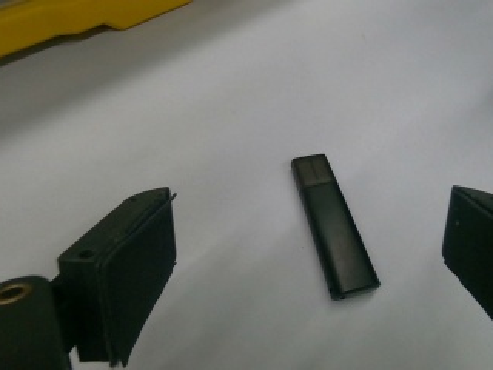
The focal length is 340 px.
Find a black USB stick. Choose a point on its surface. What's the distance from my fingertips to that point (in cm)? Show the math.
Where the fingertips would meet: at (301, 207), depth ≈ 11.4 cm
Black USB stick: at (350, 276), depth ≈ 12.0 cm
Ahead = object depth - fingertip depth = 12.0 - 11.4 = 0.6 cm
Right of the fingertips ≈ 1.8 cm
Down from the fingertips ≈ 2.5 cm
Distance = √(ahead² + right² + down²) = √(0.6² + 1.8² + 2.5²) = 3.1 cm
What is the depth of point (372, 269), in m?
0.12
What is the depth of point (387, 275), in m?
0.13
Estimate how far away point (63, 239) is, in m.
0.13
